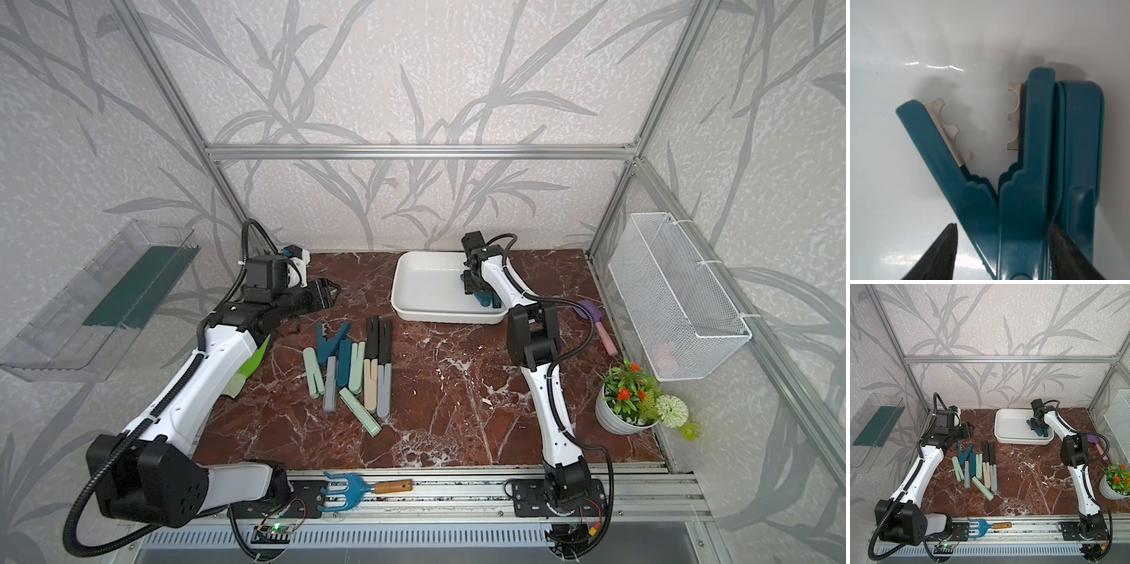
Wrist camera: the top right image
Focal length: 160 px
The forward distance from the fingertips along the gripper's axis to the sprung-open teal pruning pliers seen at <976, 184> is 0.5 in.
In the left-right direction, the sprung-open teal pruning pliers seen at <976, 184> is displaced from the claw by 0.6 in left.
